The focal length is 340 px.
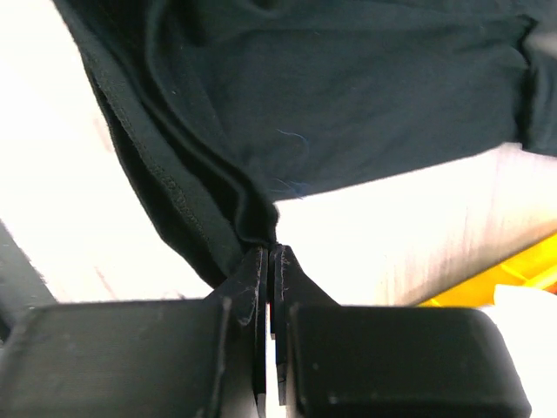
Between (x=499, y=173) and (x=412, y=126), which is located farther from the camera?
(x=499, y=173)

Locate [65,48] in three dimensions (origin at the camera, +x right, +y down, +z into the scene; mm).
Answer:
(-113, -84, 177)

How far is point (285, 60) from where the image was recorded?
22.0 centimetres

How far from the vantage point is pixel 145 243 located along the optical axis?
0.794 feet

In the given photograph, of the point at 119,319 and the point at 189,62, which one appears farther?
the point at 189,62

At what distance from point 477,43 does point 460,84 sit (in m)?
0.03

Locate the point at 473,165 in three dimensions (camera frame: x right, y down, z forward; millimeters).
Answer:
(206, -46, 360)

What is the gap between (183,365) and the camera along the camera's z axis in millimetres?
31

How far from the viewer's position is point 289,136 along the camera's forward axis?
240 mm

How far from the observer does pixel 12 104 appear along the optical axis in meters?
0.18

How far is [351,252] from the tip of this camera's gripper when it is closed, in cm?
20.2

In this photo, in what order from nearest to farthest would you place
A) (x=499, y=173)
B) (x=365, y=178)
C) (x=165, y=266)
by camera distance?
(x=165, y=266) → (x=365, y=178) → (x=499, y=173)

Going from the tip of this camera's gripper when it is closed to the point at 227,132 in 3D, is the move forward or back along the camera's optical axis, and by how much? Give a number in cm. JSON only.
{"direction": "forward", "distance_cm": 7.2}

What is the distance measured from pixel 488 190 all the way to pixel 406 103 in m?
0.20

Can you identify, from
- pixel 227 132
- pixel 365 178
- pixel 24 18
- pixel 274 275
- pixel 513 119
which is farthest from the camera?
pixel 513 119

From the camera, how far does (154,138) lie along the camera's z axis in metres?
0.18

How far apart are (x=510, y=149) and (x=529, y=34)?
0.13 metres

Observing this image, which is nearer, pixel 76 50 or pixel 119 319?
pixel 119 319

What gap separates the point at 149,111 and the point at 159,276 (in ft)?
0.43

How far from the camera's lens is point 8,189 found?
0.634ft

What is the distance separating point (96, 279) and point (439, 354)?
0.26 metres

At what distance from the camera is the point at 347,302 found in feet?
1.21

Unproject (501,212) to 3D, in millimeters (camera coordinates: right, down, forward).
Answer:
(278, 5, 423)

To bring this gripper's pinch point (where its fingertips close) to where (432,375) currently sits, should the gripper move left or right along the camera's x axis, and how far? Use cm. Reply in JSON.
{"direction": "right", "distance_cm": 1.6}

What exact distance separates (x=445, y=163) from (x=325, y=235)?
135 mm

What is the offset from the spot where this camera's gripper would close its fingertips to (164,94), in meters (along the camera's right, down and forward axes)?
(-0.057, -0.078, 0.028)

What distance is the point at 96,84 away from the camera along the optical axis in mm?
176
